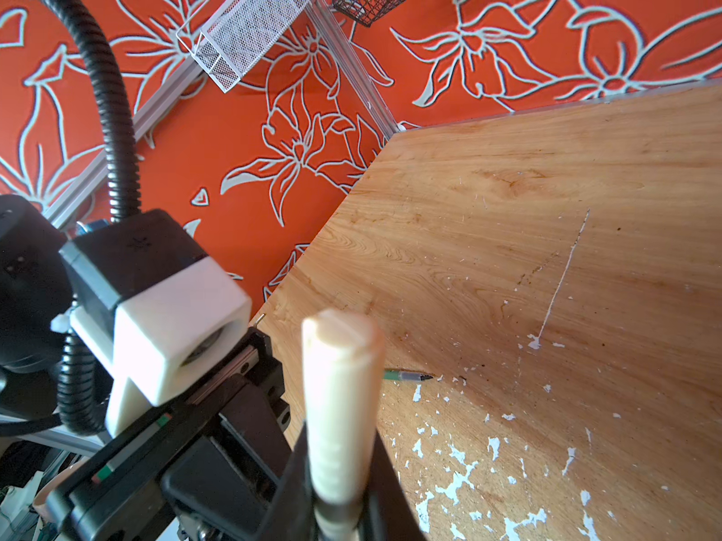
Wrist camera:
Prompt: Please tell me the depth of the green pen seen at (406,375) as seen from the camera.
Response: The distance between the lens and the green pen seen at (406,375) is 0.395 meters.

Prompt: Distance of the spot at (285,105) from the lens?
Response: The picture puts the spot at (285,105) at a depth of 0.712 meters.

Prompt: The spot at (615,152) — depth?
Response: The z-distance from the camera to the spot at (615,152) is 0.409 meters.

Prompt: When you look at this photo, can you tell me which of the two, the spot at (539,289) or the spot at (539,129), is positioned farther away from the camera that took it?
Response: From the camera's viewpoint, the farther of the spot at (539,289) and the spot at (539,129) is the spot at (539,129).

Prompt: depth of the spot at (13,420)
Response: Measured from the camera, the spot at (13,420) is 0.174 meters away.

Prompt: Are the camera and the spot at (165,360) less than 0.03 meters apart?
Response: No

